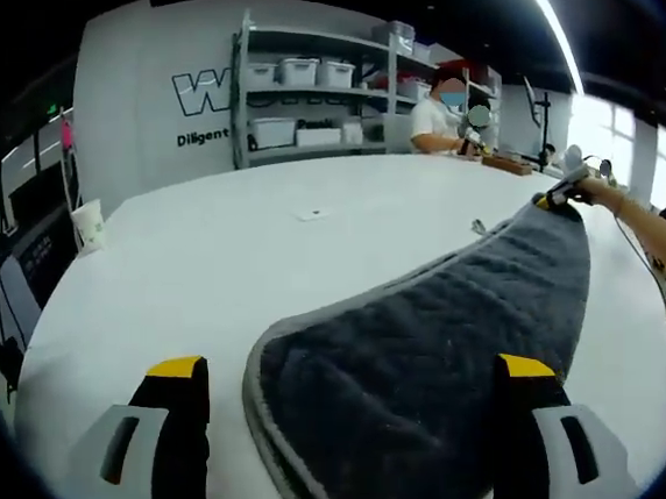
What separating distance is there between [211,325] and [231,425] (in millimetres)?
92

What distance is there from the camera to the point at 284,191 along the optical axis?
52.6cm

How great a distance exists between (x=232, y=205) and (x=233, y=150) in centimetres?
213.0

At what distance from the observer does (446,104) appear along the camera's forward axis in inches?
50.41

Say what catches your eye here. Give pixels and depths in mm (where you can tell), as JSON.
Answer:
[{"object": "desk", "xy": [262, 252], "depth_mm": 286}, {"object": "towel", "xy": [437, 357], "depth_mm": 139}, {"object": "paper cup", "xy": [90, 225]}]

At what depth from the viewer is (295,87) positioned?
1687mm

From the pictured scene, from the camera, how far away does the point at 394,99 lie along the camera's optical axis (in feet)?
7.05

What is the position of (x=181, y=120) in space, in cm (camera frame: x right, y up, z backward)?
(-147.6, 123.1, -179.7)

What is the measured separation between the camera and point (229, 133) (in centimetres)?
211.9

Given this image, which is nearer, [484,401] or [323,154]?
[484,401]

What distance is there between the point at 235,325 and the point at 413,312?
14.2cm

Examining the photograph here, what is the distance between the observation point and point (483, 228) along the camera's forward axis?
0.34 m

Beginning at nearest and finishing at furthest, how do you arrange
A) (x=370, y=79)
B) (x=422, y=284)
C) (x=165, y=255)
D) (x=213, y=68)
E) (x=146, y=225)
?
1. (x=422, y=284)
2. (x=165, y=255)
3. (x=146, y=225)
4. (x=213, y=68)
5. (x=370, y=79)

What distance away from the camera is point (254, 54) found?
1.82 m

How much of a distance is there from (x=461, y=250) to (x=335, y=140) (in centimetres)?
239.7

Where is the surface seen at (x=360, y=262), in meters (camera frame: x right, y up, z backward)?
(0.029, -0.014, -0.263)

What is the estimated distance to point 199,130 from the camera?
6.392ft
